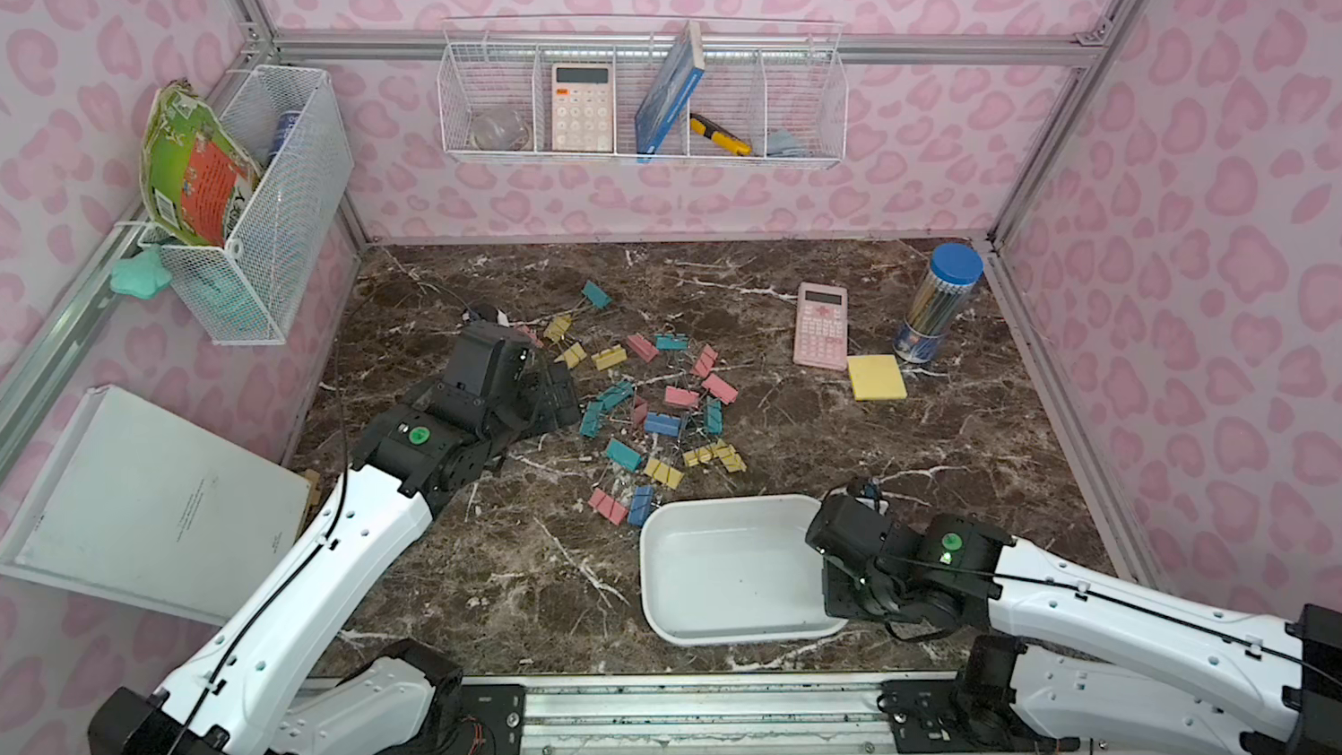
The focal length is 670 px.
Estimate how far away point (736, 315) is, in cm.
112.5
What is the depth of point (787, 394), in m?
1.023
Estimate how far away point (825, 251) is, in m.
1.215
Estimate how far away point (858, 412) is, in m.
1.001
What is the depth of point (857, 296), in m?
1.145
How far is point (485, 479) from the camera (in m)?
0.940
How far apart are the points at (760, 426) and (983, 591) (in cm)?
47.2
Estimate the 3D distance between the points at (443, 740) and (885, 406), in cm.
71.3
